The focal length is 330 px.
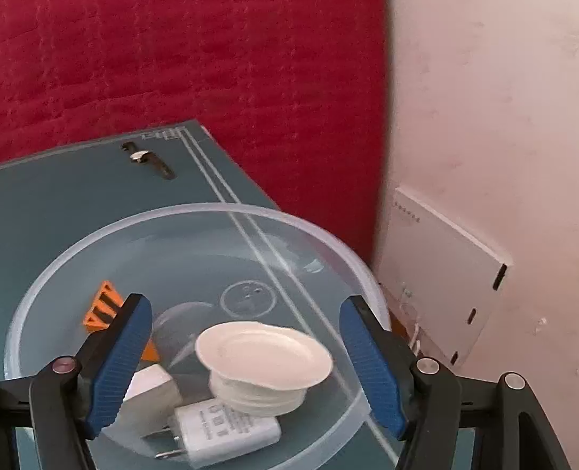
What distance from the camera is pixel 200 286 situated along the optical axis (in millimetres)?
234

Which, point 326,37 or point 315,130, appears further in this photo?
point 315,130

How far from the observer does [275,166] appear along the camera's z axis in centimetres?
74.7

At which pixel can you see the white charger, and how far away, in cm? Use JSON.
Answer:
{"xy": [226, 435], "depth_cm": 12.4}

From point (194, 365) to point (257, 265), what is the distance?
101 millimetres

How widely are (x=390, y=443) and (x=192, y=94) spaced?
25.57 inches

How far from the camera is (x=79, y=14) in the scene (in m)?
0.419

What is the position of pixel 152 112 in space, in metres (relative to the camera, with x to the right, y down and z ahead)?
(-0.269, -0.245, 0.581)

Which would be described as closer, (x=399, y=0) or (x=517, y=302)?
(x=517, y=302)

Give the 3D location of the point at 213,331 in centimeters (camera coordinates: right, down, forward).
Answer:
(-3.8, 5.0, 16.2)

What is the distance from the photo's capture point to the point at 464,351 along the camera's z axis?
2.332 feet

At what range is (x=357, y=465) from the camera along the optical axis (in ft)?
0.430

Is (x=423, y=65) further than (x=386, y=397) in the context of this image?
Yes

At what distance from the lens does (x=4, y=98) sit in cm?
42.3

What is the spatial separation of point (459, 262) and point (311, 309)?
61.9cm

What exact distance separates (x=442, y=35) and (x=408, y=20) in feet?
0.388

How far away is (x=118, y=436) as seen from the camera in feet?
0.422

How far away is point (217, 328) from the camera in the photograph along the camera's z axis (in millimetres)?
164
